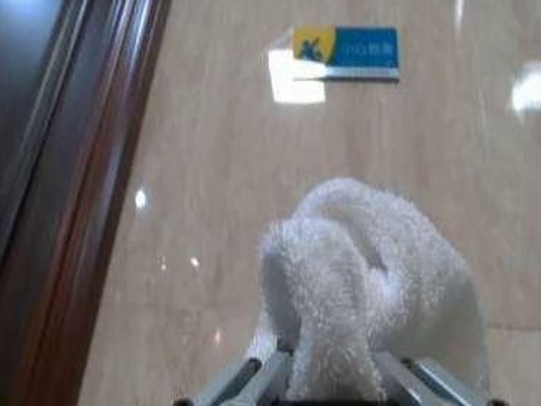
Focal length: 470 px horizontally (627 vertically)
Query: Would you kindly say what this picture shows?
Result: It shows a gripper holding a fluffy white towel against a glossy beige background, with a small blue and yellow sign above and dark wood on the left.
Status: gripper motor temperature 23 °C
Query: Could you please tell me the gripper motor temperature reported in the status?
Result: It is 23 °C.
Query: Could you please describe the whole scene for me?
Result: A gripper at the bottom of the view is holding a bunched-up white towel in front of a shiny beige surface. A small blue and yellow sign is near the top, and dark reddish-brown wood runs along the left side. Several bright reflections show on the glossy surface.
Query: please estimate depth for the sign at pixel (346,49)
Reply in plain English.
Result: In camera coordinates, the sign at pixel (346,49) has a depth of 54.2 centimeters.
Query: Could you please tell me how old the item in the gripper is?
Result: Sorry, I can't tell its age.
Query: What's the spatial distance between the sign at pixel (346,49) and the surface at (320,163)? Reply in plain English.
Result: The distance of the sign at pixel (346,49) from the surface at (320,163) is about 12.6 centimeters.
